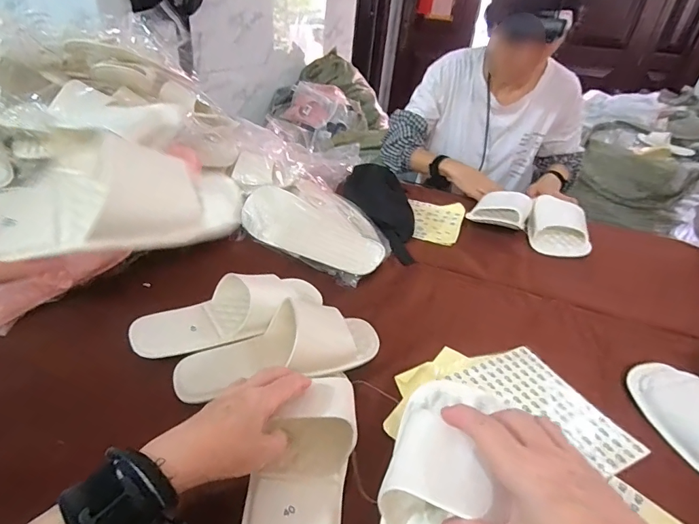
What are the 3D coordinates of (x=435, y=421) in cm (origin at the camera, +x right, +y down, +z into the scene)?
(6.6, 12.4, 32.3)

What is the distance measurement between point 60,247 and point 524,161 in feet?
3.551

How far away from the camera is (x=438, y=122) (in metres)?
1.130

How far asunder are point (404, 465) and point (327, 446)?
133 mm

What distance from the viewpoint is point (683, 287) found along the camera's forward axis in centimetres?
76.0

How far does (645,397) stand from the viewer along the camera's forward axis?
51.1 cm

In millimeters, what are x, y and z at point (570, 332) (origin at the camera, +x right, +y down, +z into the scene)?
(324, 104, 629)

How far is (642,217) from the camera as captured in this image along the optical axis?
2.318 m

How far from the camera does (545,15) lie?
0.784m

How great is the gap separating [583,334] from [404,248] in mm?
307

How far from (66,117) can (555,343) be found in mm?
839

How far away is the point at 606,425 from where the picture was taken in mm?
475

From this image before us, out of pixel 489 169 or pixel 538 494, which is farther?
pixel 489 169

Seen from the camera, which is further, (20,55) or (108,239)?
(20,55)

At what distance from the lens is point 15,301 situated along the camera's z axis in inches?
20.48

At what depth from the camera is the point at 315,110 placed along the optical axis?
2707mm

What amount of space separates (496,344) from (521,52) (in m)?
0.623

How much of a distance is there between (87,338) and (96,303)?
5.4 centimetres

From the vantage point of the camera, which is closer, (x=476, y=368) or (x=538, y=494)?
(x=538, y=494)

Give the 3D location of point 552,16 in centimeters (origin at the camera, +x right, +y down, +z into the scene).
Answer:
(36.8, -44.9, 77.6)

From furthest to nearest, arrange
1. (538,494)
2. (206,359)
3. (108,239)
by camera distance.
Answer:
(206,359)
(108,239)
(538,494)

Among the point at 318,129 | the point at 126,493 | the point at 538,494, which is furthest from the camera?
the point at 318,129

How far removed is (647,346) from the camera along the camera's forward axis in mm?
599
